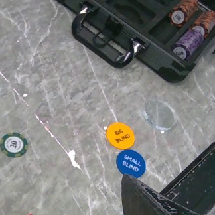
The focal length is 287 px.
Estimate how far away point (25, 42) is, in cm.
52.5
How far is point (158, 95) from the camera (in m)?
0.540
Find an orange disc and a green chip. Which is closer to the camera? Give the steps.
Orange disc: pixel (119, 135), depth ≈ 47.2 cm
Green chip: pixel (14, 144), depth ≈ 42.1 cm
Depths: 42.1 < 47.2
Answer: green chip
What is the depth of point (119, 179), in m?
0.437
